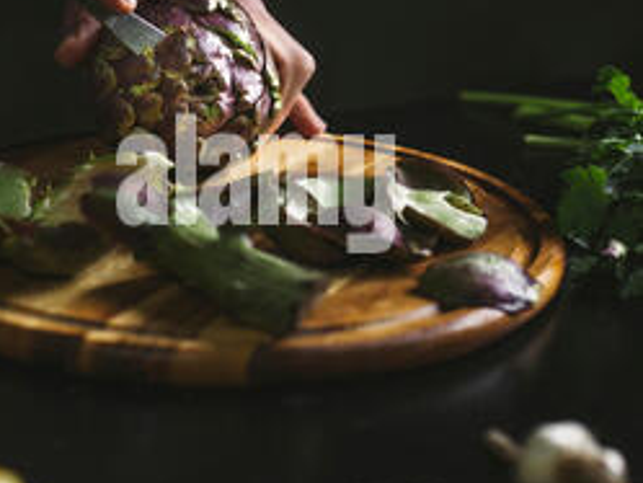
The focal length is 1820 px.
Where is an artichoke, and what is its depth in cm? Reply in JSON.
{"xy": [187, 71], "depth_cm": 91.5}
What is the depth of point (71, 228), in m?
0.80
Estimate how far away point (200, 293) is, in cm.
77.7
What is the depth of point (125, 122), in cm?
92.9
